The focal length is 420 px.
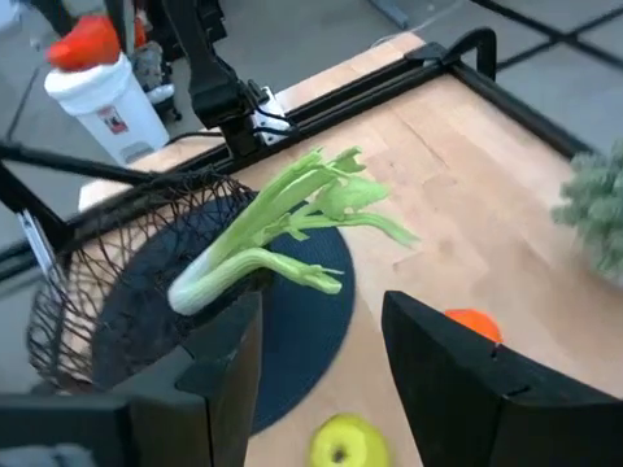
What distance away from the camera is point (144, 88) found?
2635 mm

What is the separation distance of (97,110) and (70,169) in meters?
1.781

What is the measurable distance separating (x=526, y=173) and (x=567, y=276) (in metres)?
0.156

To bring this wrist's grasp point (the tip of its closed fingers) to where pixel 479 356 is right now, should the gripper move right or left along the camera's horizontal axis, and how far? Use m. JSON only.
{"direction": "right", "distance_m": 0.025}

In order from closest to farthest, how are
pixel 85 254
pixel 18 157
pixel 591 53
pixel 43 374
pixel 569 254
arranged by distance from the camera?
pixel 43 374, pixel 569 254, pixel 18 157, pixel 85 254, pixel 591 53

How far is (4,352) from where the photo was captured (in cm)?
179.2

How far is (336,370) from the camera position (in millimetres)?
448

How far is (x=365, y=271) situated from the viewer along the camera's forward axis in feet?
1.698

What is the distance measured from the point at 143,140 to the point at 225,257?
2183 mm

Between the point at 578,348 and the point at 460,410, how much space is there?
1.321ft

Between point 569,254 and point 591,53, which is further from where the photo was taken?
point 591,53

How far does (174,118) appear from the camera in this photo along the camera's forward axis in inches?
107.79

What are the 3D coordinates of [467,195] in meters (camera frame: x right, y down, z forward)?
(0.197, -0.049, 0.548)

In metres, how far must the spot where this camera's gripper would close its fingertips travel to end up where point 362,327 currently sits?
0.376

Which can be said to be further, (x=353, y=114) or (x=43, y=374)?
(x=353, y=114)

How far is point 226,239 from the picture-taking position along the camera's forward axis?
0.426 metres

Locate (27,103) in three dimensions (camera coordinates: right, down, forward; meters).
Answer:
(-2.532, -1.166, 3.548)

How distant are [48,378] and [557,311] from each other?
0.514 m

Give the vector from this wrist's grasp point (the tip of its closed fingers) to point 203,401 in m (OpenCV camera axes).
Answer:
(-0.017, 0.003, -0.054)

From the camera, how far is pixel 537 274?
0.456m

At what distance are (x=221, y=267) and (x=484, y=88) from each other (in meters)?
0.485

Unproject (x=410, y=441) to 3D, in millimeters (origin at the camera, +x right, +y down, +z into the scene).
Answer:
(89, 189, 386)

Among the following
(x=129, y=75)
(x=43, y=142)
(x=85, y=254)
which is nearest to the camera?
(x=85, y=254)

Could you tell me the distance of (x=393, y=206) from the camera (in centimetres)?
57.1

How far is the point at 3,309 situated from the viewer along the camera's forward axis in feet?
6.535

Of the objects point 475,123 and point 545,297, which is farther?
point 475,123

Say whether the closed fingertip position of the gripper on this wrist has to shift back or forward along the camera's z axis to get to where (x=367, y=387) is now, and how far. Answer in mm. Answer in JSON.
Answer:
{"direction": "forward", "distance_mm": 318}
